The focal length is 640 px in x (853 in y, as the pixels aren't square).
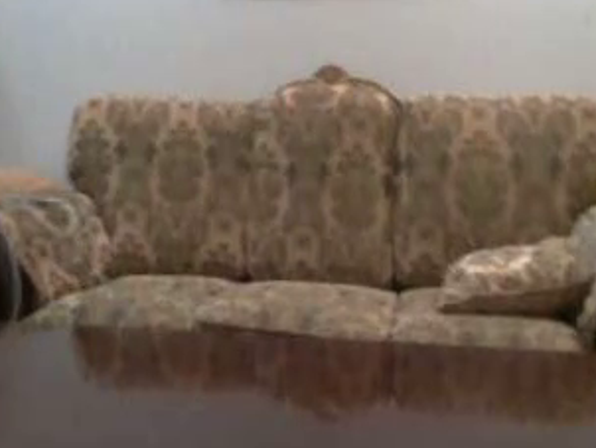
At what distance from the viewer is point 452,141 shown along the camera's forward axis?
2.229 meters

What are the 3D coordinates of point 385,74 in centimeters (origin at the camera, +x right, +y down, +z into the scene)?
(34.8, -44.1, 256.9)

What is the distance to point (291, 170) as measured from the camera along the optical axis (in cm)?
234.7

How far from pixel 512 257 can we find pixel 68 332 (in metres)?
1.211

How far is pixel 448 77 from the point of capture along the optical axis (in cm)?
252.6

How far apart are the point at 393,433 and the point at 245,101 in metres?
1.683

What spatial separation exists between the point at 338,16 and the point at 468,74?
538 millimetres

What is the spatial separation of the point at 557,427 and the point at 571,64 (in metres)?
1.780

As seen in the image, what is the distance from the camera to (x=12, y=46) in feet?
9.365

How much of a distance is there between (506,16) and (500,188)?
59.6 centimetres

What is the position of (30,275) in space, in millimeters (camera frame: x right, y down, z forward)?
(-806, 118, 1953)

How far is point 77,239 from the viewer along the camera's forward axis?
2264 mm

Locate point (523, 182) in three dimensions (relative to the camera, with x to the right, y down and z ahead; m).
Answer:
(0.762, -0.104, 2.162)

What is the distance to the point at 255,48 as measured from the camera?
8.729 ft

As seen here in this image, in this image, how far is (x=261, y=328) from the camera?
173.0cm

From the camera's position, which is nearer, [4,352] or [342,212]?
[4,352]

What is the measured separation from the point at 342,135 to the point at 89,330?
1173 mm

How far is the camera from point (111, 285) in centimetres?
214.5

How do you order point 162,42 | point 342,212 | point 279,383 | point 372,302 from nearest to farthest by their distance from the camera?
point 279,383 < point 372,302 < point 342,212 < point 162,42

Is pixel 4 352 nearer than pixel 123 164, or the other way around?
pixel 4 352

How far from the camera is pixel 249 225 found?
7.733 feet

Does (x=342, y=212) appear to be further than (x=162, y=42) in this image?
No

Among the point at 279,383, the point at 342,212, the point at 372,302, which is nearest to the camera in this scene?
the point at 279,383
